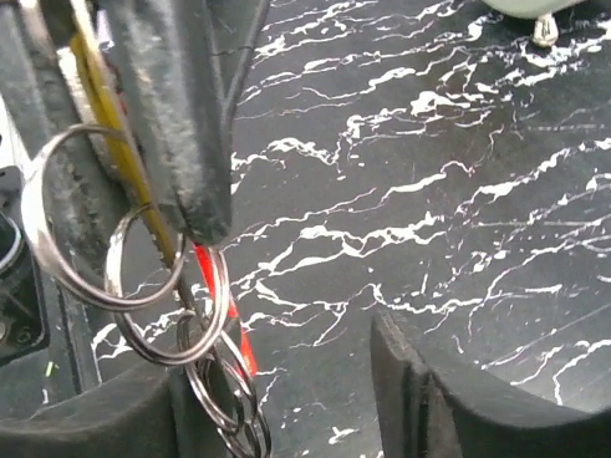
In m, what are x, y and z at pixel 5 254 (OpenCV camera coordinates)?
(-0.228, 0.020, 0.373)

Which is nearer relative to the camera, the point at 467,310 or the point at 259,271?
the point at 467,310

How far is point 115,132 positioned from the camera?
2.47 inches

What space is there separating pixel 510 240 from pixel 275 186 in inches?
7.85

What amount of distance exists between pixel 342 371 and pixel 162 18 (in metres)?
0.292

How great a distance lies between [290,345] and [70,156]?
0.290 meters

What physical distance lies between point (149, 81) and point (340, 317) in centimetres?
30.2

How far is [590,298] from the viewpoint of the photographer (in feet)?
1.136

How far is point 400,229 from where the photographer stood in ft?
1.290

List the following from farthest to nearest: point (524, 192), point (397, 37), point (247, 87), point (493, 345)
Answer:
point (397, 37)
point (247, 87)
point (524, 192)
point (493, 345)

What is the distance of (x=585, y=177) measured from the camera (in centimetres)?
41.7

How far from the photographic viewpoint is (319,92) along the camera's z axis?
50.5cm

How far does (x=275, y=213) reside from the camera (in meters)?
0.411

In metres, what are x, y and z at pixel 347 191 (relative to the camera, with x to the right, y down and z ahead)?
(0.036, -0.032, 0.422)

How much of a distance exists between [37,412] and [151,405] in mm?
266

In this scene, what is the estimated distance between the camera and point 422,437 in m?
0.090

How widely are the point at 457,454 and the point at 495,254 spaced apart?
0.330 m

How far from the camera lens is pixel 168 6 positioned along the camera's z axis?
61 millimetres

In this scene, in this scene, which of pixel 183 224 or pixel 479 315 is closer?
pixel 183 224

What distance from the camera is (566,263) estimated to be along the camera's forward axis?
0.365 meters

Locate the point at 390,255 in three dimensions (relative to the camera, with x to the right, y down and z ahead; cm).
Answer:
(6.6, 2.1, 37.8)

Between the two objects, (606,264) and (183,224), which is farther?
(606,264)

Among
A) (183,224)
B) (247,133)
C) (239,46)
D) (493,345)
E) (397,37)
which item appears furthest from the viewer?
(397,37)
